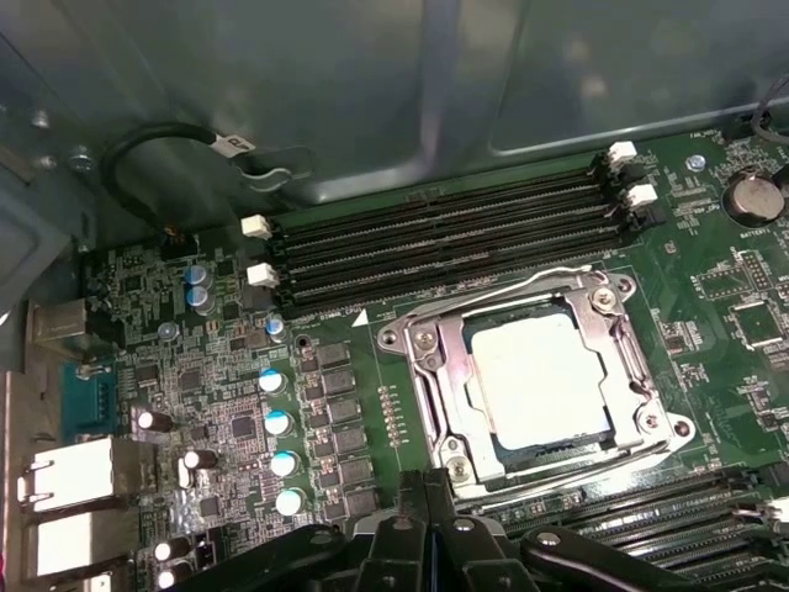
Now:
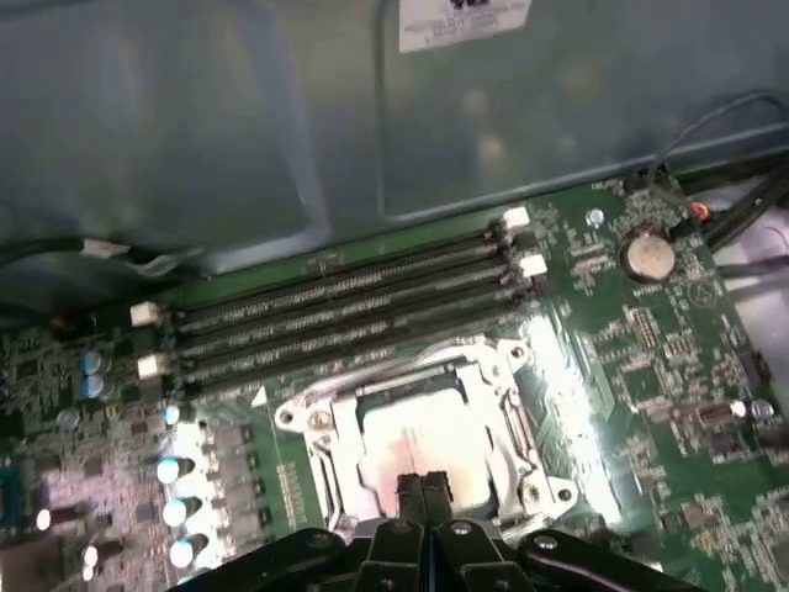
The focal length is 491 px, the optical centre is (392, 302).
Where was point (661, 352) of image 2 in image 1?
[774, 293]
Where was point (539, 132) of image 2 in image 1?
[659, 51]
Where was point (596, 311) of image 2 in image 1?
[702, 250]
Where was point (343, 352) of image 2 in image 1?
[446, 278]
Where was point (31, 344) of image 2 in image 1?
[135, 261]
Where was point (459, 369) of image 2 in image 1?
[567, 296]
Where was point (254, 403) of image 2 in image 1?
[355, 325]
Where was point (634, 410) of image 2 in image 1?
[750, 348]
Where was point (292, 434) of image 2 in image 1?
[394, 356]
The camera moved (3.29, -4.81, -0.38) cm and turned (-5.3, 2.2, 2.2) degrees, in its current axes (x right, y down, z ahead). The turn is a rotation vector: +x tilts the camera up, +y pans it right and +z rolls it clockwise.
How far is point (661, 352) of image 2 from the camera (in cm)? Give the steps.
In image 1: (774, 293)
Lens distortion: small
Without the rotation = (774, 293) rotated by (5.3, -2.2, -2.2) degrees = (746, 234)
Shift in y = 234 - 352 = -118 px
Pixels from centre = 234 - 302 = -68 px
Depth = (focal length · move down - pixels from centre · move ahead) / shift = (491 · (-4.81) - (-68) · (-0.38)) / (-118) = (-2361.71 - 25.84) / (-118) = -2387.55 / (-118) = 20.2 cm
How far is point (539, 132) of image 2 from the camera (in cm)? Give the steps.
In image 1: (659, 51)
Lens distortion: small
Without the rotation = (659, 51) rotated by (5.3, -2.2, -2.2) degrees = (638, -14)
Shift in y = -14 - 132 = -146 px
Pixels from centre = -14 - 302 = -316 px
Depth = (focal length · move down - pixels from centre · move ahead) / shift = (491 · (-4.81) - (-316) · (-0.38)) / (-146) = (-2361.71 - 120.08) / (-146) = -2481.79 / (-146) = 17.0 cm
